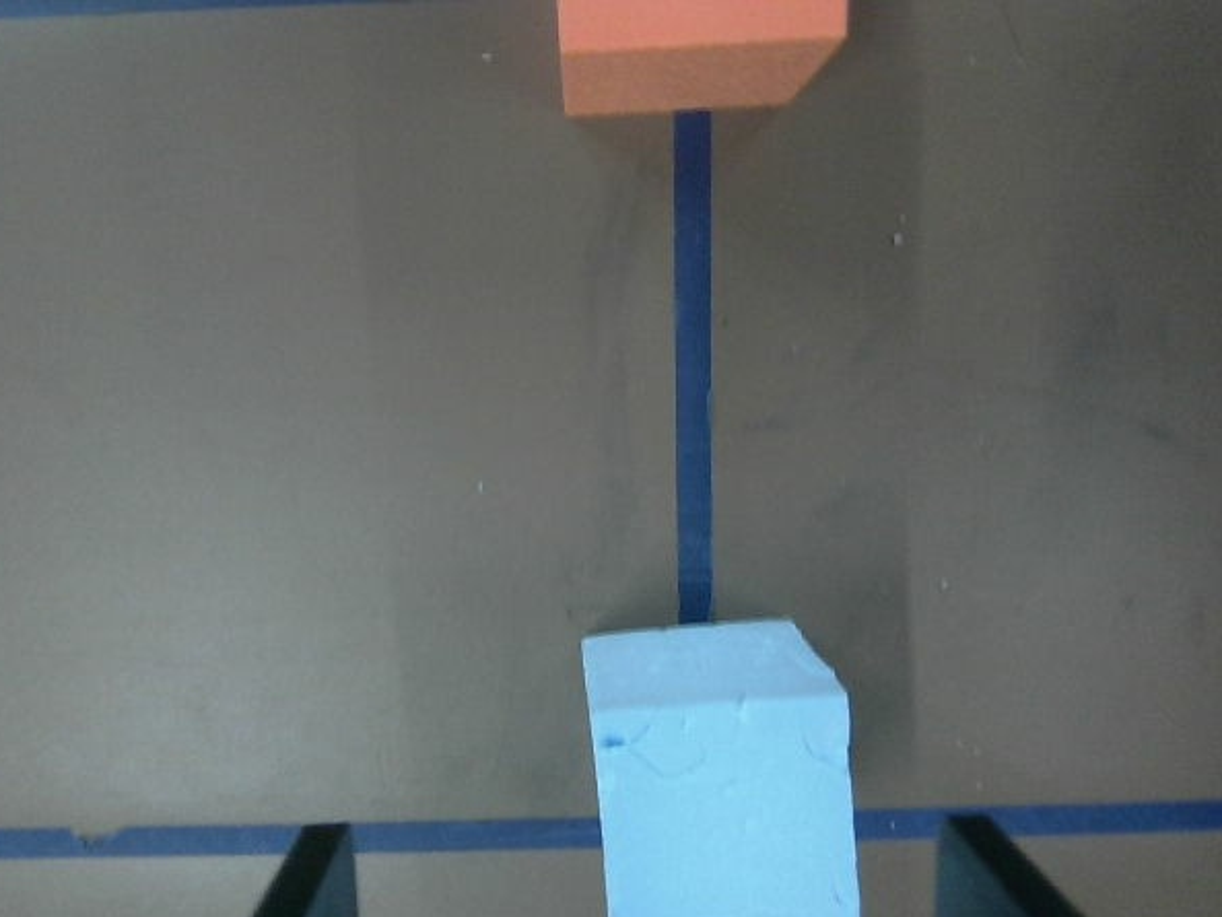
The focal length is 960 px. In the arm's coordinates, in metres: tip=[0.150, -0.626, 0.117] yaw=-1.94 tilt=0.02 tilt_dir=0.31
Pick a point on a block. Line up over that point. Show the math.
Block: pixel (718, 720)
Spot straight below the gripper: (624, 721)
Offset right in the image ≈ 0.022 m
Offset up in the image ≈ 0.000 m
Image right, in the arm's axes = (cos(yaw), sin(yaw)) = (cos(-1.94), sin(-1.94)) = (-0.361, -0.933)
Image up, in the arm's axes = (-sin(yaw), cos(yaw)) = (0.933, -0.361)
Move = offset right × image right + offset up × image up = 0.022 × (-0.361, -0.933) + 0.000 × (0.933, -0.361) = (-0.008, -0.021) m
Goal = tip + move = (0.150, -0.626) + (-0.008, -0.021) = (0.142, -0.647) m
Distance to move = √((-0.008)² + (-0.021)²) = 0.022 m
Already lined up (within 0.02 m)? 0.022 ≥ 0.02, so no
